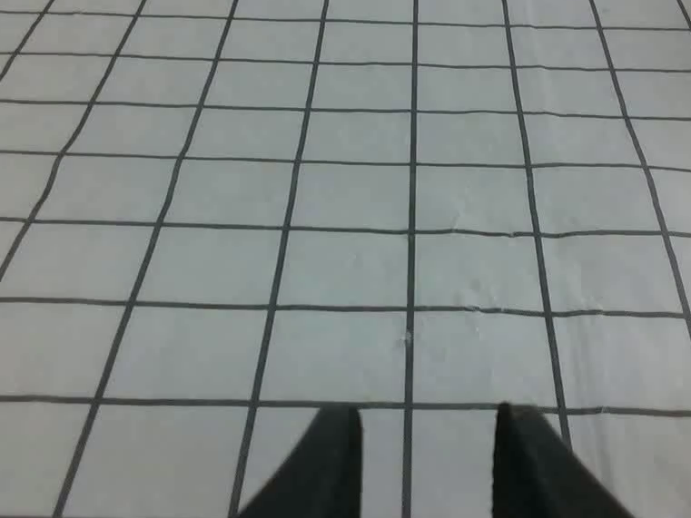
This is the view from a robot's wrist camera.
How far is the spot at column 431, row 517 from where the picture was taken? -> 223 millimeters.
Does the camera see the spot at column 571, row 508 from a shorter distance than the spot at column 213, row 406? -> Yes.
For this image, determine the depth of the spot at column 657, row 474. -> 231 millimeters.
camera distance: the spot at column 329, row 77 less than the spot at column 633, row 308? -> No.
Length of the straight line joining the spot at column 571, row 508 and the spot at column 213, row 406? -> 178 millimeters.
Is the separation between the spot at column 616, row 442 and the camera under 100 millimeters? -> No.
